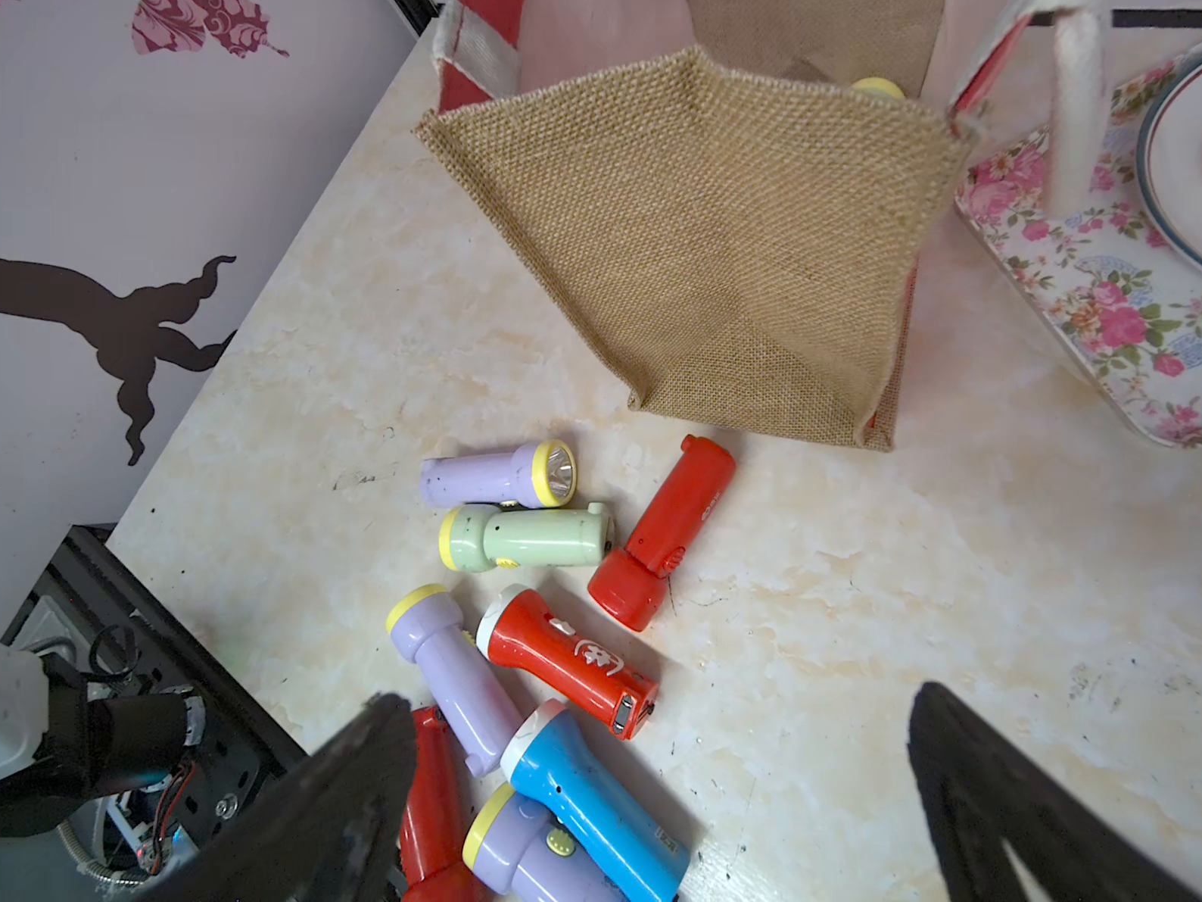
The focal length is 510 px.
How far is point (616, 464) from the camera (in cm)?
39.0
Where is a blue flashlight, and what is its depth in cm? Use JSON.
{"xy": [551, 767], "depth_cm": 29.5}
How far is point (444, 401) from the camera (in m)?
0.459
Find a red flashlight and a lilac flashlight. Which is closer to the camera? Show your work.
Red flashlight: at (627, 588), depth ≈ 31.5 cm
Lilac flashlight: at (530, 477), depth ≈ 35.7 cm
Depths: 31.5 < 35.7
Answer: red flashlight
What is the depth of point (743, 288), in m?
0.264
